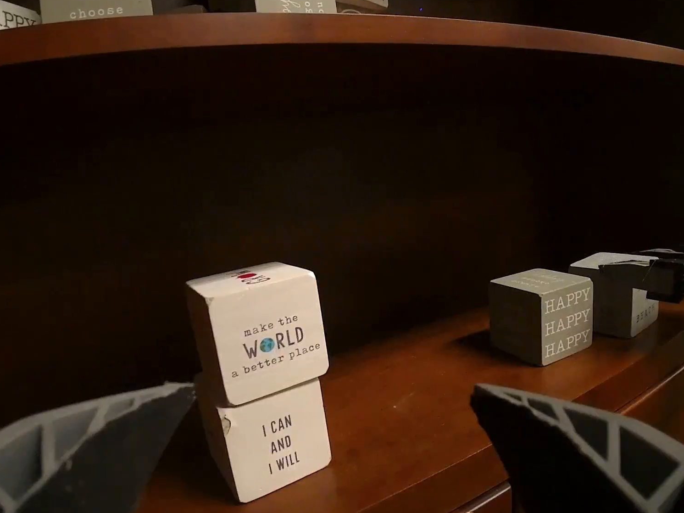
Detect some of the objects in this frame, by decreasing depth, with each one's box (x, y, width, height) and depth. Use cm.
- white cube block: [570, 252, 89, 86]; 45.0 cm
- gray cube block: [489, 268, 104, 98]; 42.0 cm
- white cube block: [196, 375, 135, 128]; 30.2 cm
- white cube block: [187, 262, 142, 144]; 29.0 cm

